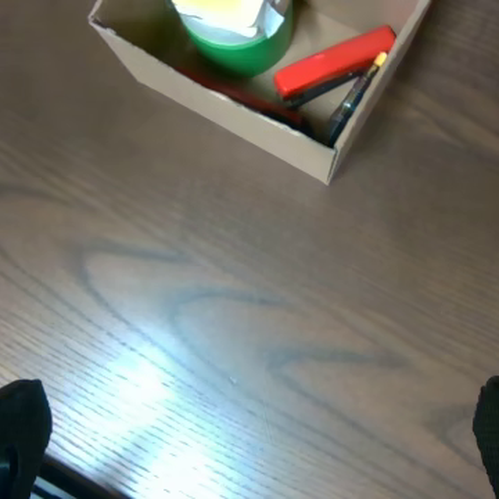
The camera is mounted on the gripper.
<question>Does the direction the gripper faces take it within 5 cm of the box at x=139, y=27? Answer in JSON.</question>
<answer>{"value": false}</answer>
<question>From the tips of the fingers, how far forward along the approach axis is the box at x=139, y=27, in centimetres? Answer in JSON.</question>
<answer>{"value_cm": 31.4}</answer>
